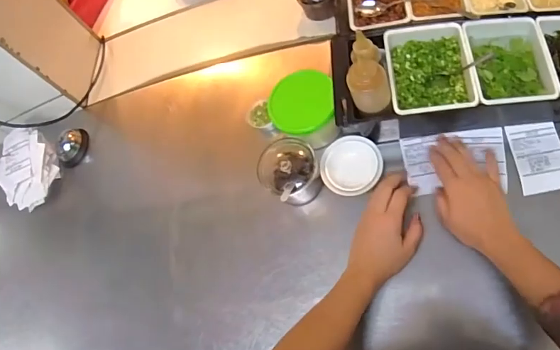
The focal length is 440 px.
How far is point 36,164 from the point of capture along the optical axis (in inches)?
30.86

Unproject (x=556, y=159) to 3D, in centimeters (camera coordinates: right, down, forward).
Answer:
(38.7, -3.1, 53.5)

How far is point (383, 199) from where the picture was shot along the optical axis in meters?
0.550

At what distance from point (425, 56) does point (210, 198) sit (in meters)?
0.396

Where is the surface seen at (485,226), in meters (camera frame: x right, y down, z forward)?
(0.241, 0.058, 0.474)

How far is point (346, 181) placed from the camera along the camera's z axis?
0.602 meters

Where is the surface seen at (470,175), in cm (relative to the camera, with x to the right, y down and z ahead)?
(23.8, -0.3, 51.5)

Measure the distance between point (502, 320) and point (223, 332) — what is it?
0.399 meters

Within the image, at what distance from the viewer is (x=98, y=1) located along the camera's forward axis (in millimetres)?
1001

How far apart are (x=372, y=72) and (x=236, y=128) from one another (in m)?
0.291

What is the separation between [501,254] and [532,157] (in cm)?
18.4

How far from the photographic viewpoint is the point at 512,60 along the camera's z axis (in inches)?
21.93

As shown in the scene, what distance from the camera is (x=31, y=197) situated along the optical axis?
31.51 inches

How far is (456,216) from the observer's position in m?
0.502

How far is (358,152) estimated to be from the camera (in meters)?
0.605

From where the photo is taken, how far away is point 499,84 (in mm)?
546
